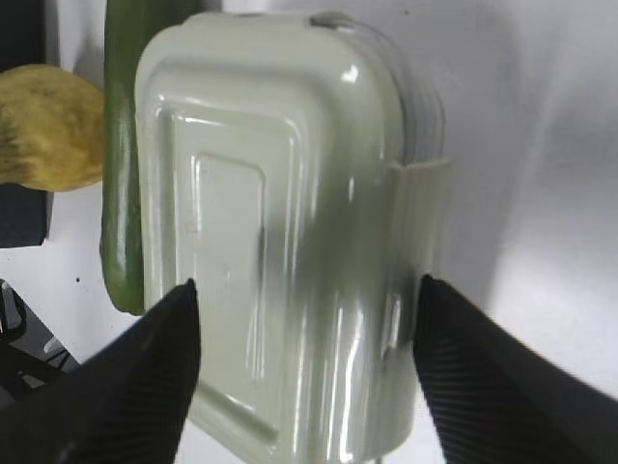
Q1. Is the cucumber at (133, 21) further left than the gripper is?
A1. Yes.

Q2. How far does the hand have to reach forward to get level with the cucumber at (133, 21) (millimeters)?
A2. 103 mm.

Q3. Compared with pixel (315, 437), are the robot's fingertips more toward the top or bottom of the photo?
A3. Top.

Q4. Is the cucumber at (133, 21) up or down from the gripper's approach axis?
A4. Up.

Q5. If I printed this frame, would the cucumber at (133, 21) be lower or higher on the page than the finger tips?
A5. Higher.

